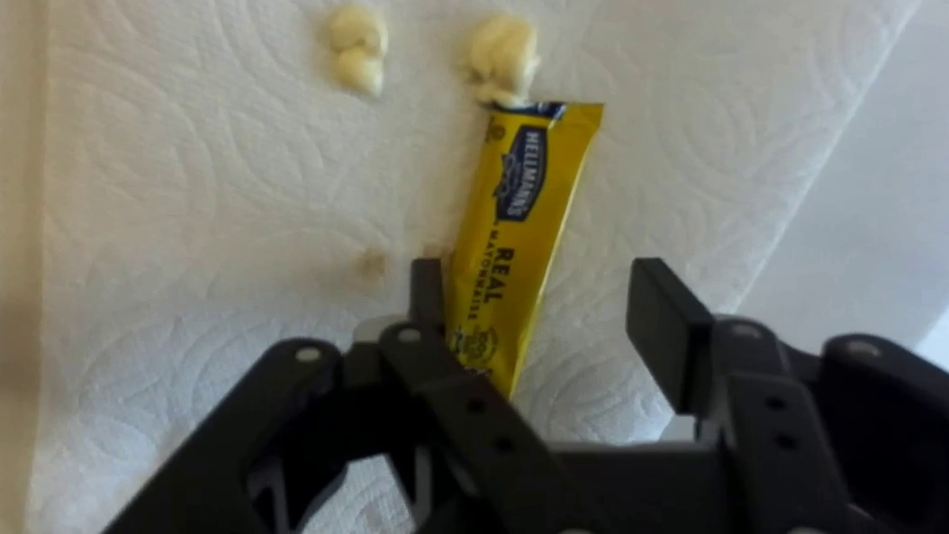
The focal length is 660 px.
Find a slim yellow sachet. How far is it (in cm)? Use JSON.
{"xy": [510, 246], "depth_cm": 15.5}
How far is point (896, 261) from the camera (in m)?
0.206
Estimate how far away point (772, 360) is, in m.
0.114
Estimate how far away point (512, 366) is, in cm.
17.4
